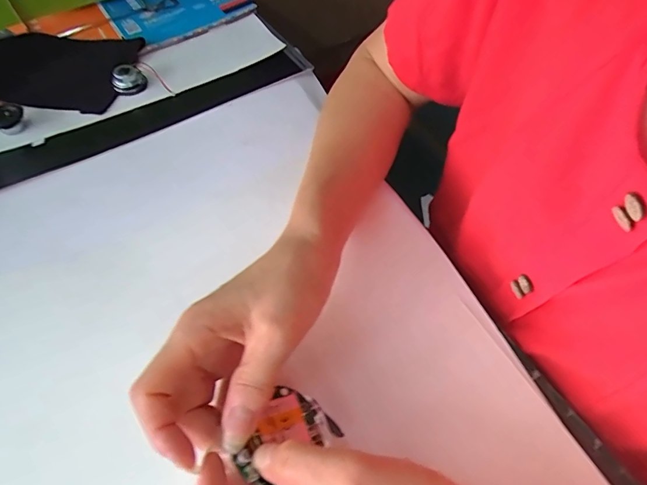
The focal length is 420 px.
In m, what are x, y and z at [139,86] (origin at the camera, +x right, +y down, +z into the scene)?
(-0.203, -0.172, 0.464)

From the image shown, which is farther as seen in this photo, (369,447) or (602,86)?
(369,447)

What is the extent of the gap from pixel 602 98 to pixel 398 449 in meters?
0.220

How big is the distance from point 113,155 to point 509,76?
0.364m

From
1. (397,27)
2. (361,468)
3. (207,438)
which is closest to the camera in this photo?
(361,468)

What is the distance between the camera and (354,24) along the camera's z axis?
79.9 centimetres

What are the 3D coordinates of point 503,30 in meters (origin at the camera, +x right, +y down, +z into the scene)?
(0.108, -0.128, 0.253)

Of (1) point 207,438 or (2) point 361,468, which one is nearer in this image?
(2) point 361,468

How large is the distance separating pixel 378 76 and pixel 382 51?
0.080ft

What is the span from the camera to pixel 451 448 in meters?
0.258

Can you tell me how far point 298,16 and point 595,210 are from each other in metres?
0.661

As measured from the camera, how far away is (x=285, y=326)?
0.215m

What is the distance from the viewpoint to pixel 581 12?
20.7cm

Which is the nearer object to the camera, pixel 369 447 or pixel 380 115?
pixel 369 447

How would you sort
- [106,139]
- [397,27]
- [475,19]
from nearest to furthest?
[475,19] < [397,27] < [106,139]

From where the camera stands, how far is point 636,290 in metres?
0.195

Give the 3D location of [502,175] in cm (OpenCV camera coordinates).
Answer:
(11.5, -4.3, 26.9)

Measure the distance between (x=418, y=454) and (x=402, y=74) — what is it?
28.3 centimetres

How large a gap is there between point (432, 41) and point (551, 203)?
153 millimetres

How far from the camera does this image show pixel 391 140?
0.362m

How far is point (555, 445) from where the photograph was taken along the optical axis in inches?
9.80

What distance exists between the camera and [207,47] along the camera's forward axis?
529 millimetres

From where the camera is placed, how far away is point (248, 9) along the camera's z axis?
533mm
